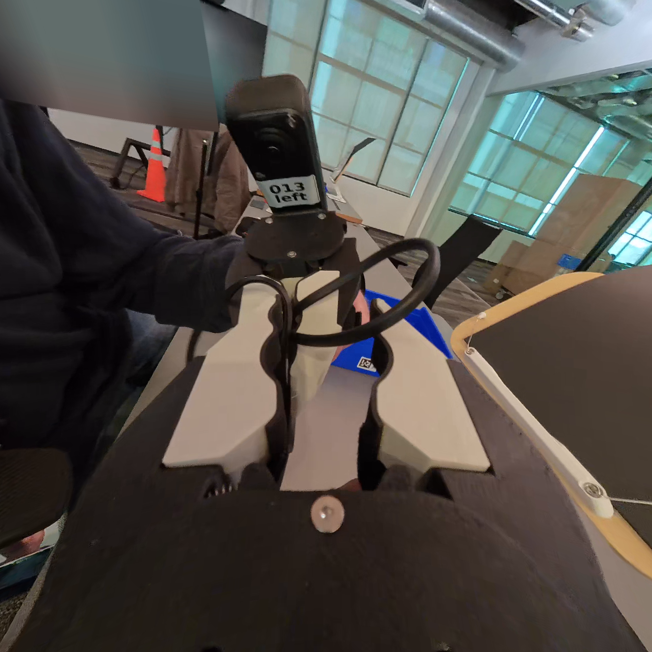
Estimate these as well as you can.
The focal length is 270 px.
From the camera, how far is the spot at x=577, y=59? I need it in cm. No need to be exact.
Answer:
Around 292 cm.
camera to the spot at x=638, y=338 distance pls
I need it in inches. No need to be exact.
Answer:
Around 13 in.
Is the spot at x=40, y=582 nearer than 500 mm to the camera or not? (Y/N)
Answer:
Y.
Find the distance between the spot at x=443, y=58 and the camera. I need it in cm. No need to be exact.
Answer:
Around 419 cm.
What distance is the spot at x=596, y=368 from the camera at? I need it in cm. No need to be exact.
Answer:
Around 32 cm.
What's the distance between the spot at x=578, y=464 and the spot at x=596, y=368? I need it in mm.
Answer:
Around 127 mm.
